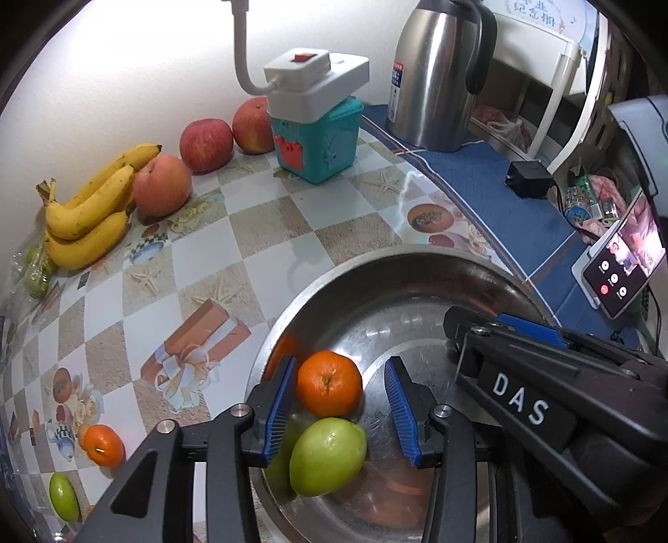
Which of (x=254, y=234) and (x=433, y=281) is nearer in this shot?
(x=433, y=281)

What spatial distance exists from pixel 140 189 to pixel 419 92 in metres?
0.36

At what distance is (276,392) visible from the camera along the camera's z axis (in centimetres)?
8.6

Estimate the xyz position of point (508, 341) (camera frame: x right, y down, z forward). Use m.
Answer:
(0.051, 0.014, 0.064)

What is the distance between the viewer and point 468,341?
0.07m

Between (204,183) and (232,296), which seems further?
(204,183)

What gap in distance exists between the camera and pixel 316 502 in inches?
4.71

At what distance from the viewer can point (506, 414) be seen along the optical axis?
0.163ft

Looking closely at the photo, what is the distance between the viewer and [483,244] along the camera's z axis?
0.742ft

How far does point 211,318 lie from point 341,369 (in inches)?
4.48

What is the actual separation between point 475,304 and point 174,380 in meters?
0.25

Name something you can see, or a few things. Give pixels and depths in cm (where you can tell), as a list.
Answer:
- steel kettle (434, 75)
- teal box (320, 140): 21.0 cm

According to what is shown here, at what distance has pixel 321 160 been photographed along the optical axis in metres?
0.23

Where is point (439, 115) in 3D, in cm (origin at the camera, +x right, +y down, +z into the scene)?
(13.8, -24.5, 26.8)

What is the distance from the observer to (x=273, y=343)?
146mm

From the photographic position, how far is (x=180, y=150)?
0.25 m

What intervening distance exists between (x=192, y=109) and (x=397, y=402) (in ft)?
1.39

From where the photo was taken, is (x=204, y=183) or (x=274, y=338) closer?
(x=274, y=338)
